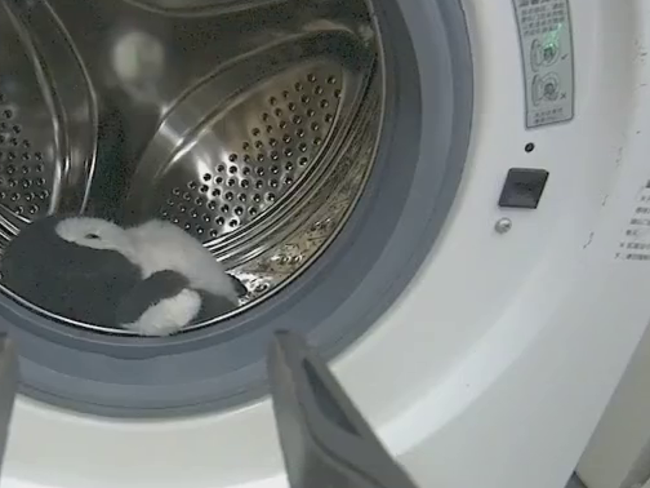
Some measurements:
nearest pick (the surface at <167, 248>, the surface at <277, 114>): surface at <167, 248>
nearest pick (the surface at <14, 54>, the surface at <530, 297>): surface at <530, 297>
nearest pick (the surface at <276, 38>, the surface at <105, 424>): surface at <105, 424>
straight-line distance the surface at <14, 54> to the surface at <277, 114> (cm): 29.5
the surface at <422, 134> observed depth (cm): 36.8
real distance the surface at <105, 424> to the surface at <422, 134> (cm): 26.1
